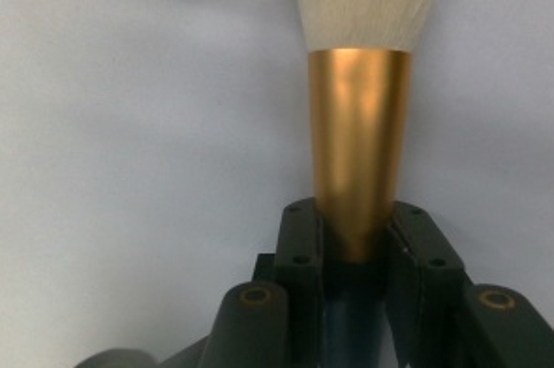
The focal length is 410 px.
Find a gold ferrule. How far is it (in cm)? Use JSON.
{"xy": [357, 76], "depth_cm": 7.0}
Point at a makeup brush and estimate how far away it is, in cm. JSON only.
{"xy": [363, 19], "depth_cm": 6.9}
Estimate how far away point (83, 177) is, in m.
0.110
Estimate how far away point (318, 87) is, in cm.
7.3
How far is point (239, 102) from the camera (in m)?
0.102
